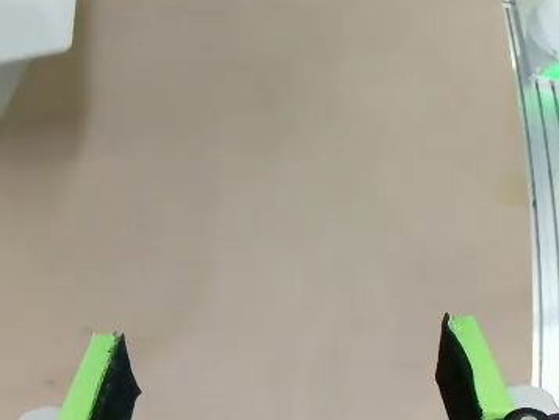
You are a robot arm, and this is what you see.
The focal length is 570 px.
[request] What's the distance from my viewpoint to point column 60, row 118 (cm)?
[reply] 60.9 centimeters
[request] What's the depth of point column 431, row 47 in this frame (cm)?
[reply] 67.9 centimeters
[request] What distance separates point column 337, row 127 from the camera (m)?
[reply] 0.612 meters
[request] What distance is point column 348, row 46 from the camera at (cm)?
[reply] 67.4 centimeters
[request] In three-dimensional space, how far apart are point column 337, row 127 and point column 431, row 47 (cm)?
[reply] 18.4 centimeters
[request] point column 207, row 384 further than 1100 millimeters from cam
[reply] no
